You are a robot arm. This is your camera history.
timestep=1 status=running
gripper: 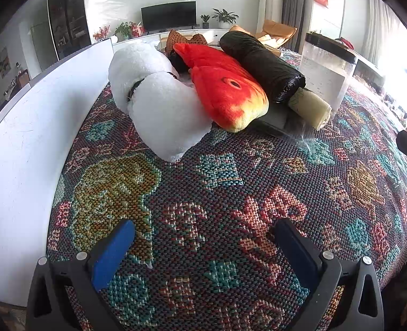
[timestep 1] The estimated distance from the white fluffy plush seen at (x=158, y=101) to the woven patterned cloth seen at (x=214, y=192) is 0.080 meters.
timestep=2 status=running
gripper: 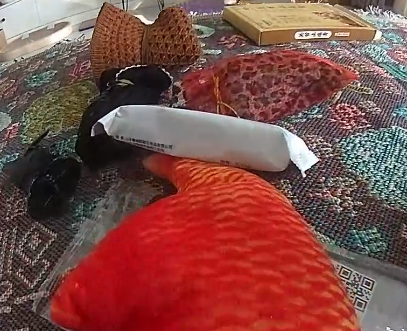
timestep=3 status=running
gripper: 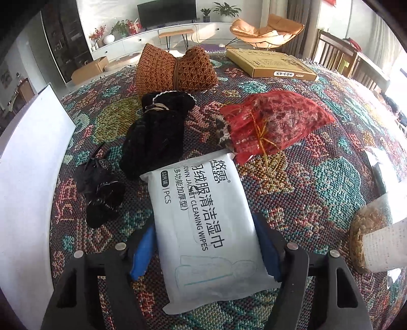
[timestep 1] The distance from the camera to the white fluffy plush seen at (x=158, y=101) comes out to 0.111 meters.
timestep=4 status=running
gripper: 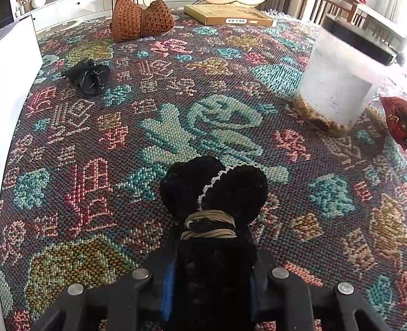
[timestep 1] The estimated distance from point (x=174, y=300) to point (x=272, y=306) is 0.064 meters.
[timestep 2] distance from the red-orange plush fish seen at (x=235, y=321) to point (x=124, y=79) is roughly 0.231 meters
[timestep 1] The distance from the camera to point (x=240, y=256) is 0.094 meters.
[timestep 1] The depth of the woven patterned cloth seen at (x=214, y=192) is 0.124 meters.
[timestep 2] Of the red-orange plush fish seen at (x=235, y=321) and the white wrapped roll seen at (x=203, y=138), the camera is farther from the white wrapped roll.
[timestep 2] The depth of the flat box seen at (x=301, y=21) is 0.397 meters.
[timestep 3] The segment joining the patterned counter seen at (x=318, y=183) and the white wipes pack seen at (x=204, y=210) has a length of 0.122 meters.
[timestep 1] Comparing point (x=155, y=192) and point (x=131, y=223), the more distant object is point (x=155, y=192).
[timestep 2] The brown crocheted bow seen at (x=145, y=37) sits 0.311 meters from the camera.
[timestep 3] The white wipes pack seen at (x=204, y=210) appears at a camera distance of 0.100 meters.
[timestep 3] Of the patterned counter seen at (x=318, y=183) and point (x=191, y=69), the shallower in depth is the patterned counter seen at (x=318, y=183).
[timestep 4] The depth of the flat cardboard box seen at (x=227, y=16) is 0.389 meters.
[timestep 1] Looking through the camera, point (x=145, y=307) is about 0.071 meters away.
